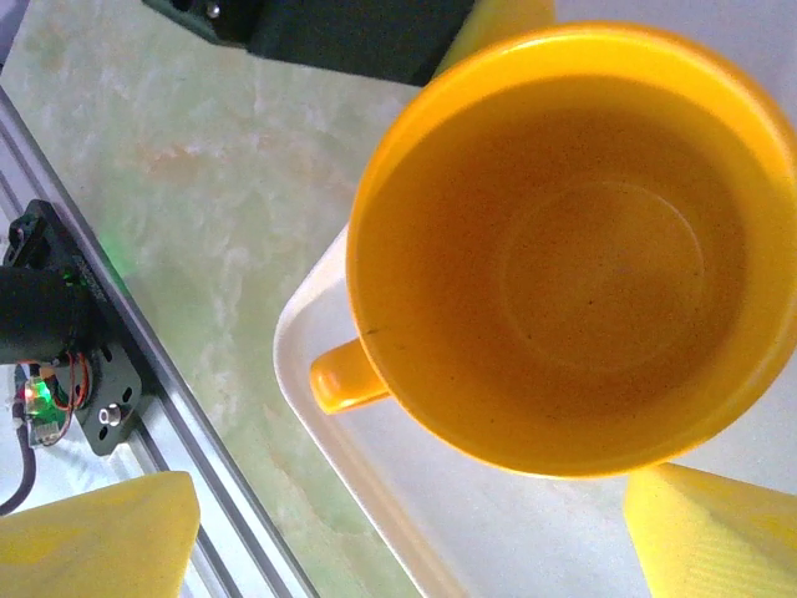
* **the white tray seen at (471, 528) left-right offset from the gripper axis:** right: 2.6 cm
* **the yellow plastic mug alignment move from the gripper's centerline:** right: 5.6 cm, up: 1.8 cm
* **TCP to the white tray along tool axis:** 6.6 cm
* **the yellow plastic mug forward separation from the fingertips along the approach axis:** 8.9 cm
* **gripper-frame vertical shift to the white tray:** down: 9.0 cm
